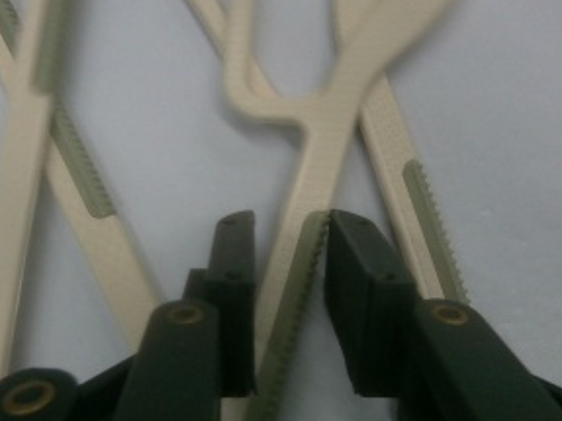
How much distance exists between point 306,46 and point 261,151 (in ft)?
0.109

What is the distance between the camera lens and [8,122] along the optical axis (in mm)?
94

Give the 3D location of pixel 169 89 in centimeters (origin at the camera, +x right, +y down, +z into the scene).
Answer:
(-3.1, -3.4, 11.8)

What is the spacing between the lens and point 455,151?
4.66 inches

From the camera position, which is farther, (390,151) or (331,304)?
(390,151)

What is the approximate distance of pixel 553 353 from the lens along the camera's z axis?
11.1 cm

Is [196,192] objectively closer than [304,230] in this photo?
No

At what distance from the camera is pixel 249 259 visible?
7.7cm

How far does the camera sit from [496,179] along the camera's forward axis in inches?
4.64

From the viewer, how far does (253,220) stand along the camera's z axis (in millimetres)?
94

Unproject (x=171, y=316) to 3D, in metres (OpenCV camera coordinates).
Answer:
(-0.017, 0.017, 0.065)

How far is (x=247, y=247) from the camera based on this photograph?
81 mm

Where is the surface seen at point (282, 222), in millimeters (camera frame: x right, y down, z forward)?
(0, 3, 93)

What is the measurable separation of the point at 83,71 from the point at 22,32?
0.020 metres

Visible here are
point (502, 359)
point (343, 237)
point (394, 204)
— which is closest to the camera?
point (502, 359)

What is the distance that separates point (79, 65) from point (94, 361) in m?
0.081

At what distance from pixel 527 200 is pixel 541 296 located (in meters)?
0.025

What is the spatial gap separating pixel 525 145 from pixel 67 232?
0.398ft

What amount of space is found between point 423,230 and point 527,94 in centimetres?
4.9

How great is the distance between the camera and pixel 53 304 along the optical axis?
10.4cm

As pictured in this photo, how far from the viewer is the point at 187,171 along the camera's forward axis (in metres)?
0.114

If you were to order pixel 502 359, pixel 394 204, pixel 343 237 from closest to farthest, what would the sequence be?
1. pixel 502 359
2. pixel 343 237
3. pixel 394 204

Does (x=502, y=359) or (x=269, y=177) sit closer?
(x=502, y=359)
